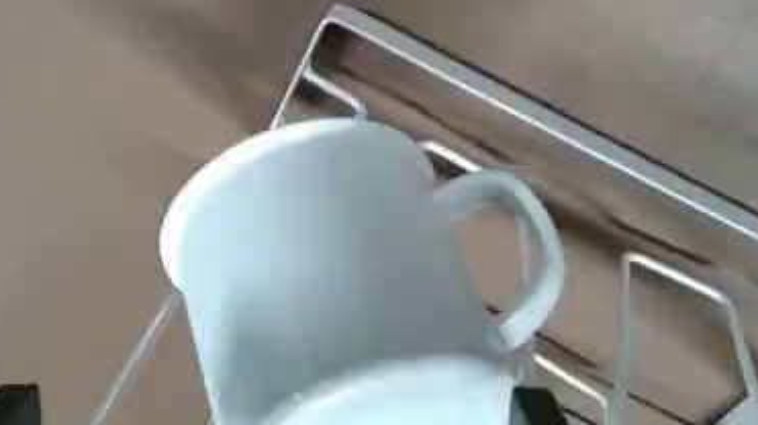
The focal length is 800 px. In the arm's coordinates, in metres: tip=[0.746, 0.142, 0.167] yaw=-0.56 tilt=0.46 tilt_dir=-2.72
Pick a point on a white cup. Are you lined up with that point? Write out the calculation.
White cup: at (350, 325)
Spot straight below the gripper: (280, 399)
Offset right in the image ≈ 0.011 m
Offset up in the image ≈ 0.011 m
Image right, in the arm's axes = (cos(yaw), sin(yaw)) = (cos(-0.56), sin(-0.56)) = (0.847, -0.531)
Image up, in the arm's axes = (-sin(yaw), cos(yaw)) = (0.531, 0.847)
Move = offset right * image right + offset up * image up = 0.011 * (0.847, -0.531) + 0.011 * (0.531, 0.847) = (0.015, 0.003) m
Goal = tip + move = (0.746, 0.142) + (0.015, 0.003) = (0.761, 0.145) m
Length of the move = sqrt(0.015^2 + 0.003^2) = 0.015 m
Lined up (within 0.02 m)? 0.015 < 0.02, so yes
